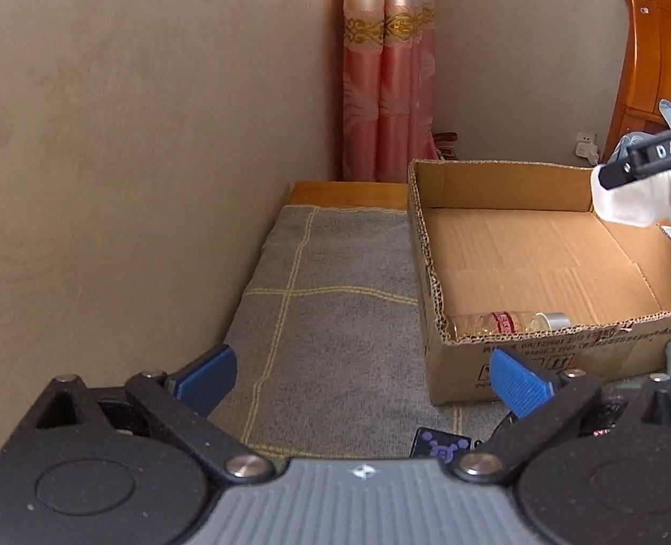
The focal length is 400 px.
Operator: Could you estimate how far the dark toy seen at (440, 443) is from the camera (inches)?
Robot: 8.9 in.
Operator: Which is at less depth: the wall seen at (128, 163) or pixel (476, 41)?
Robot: The wall seen at (128, 163) is closer to the camera.
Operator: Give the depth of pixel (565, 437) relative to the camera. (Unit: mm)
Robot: That's 70 mm.
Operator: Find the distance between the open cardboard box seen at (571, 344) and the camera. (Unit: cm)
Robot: About 22.4 cm from the camera.
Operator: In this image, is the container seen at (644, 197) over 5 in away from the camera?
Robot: yes
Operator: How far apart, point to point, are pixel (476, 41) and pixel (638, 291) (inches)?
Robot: Straight line: 46.0 in.
